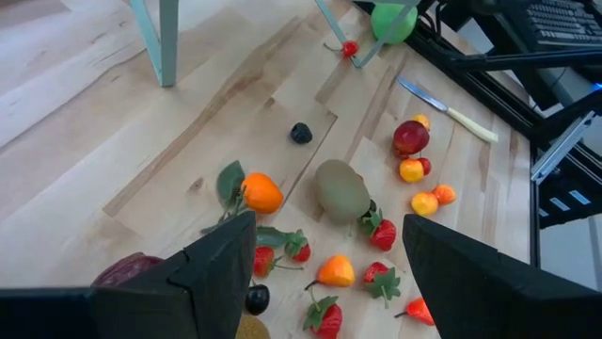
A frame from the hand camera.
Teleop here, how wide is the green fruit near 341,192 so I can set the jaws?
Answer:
5.2 cm
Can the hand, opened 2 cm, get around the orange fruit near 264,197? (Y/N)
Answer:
N
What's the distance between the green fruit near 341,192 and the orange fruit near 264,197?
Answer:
8.5 cm
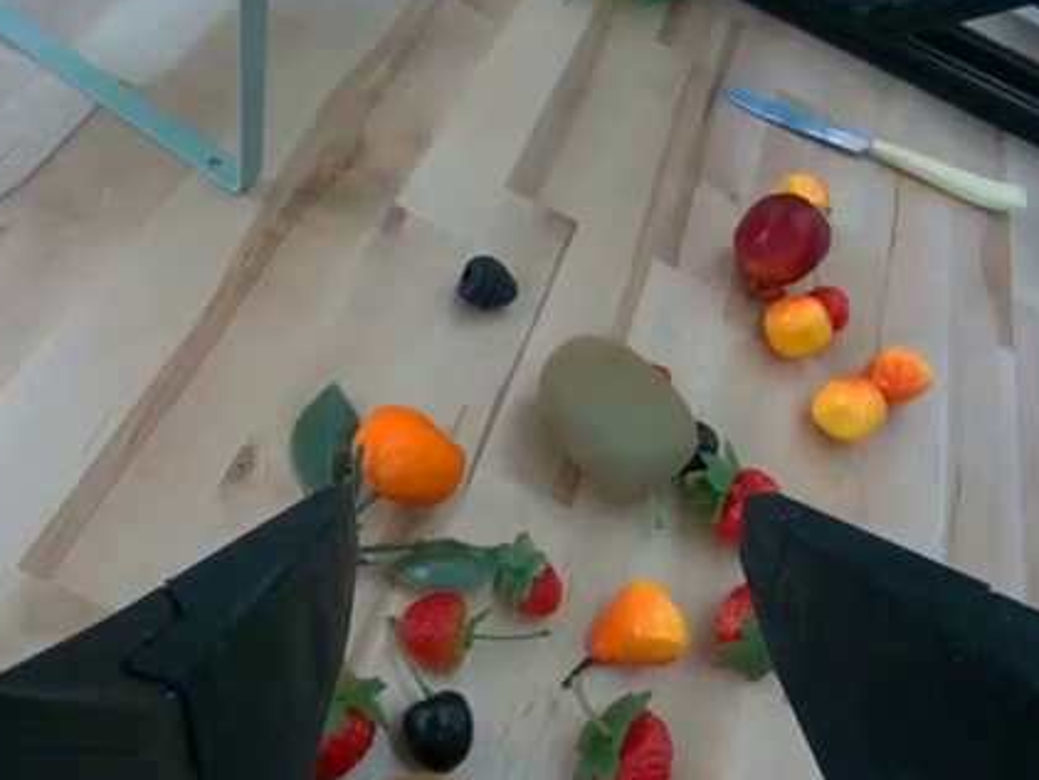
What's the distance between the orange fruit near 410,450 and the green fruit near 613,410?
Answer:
8.5 cm
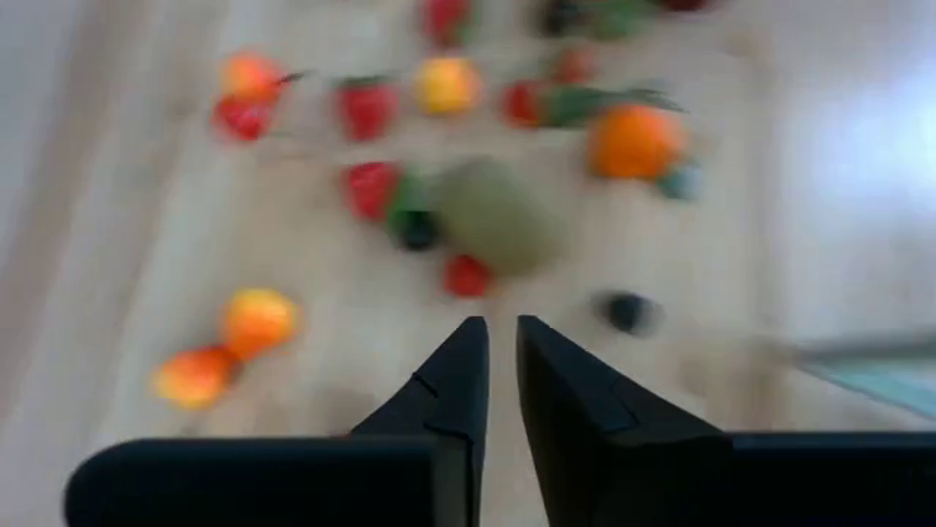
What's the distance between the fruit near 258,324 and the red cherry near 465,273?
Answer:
10.5 cm
